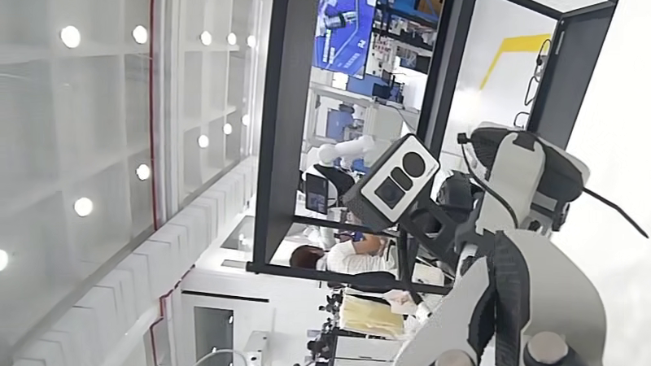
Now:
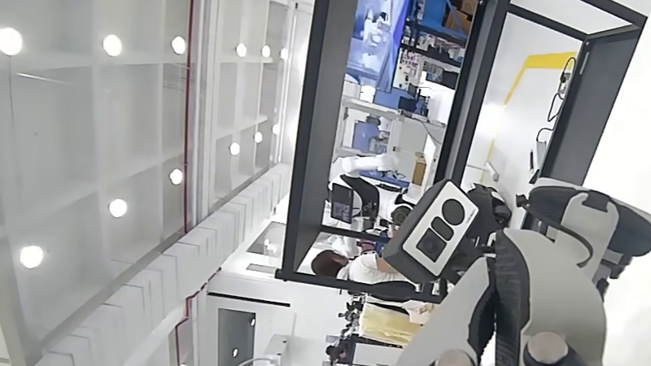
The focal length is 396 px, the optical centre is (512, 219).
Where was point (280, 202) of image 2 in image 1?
[253, 194]
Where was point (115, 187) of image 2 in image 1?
[79, 185]
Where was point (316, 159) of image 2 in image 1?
[284, 146]
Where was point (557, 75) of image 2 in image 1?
[533, 57]
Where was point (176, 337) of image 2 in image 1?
[152, 338]
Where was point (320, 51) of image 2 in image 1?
[282, 32]
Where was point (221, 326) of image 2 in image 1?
[198, 325]
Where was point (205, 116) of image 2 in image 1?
[170, 108]
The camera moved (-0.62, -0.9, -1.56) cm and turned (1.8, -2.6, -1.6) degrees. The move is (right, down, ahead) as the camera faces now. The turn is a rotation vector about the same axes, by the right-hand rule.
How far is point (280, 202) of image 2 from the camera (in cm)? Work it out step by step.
Match in image 1: (253, 194)
Lens distortion: small
Without the rotation = (253, 194) rotated by (-1.8, 2.6, 1.6) degrees = (279, 200)
Parallax in y = 200 - 202 = -2 px, too small to triangulate
Estimated depth: about 498.9 cm
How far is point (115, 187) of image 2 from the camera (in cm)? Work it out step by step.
Match in image 1: (79, 185)
Lens distortion: too large to triangulate
Estimated depth: about 299.1 cm
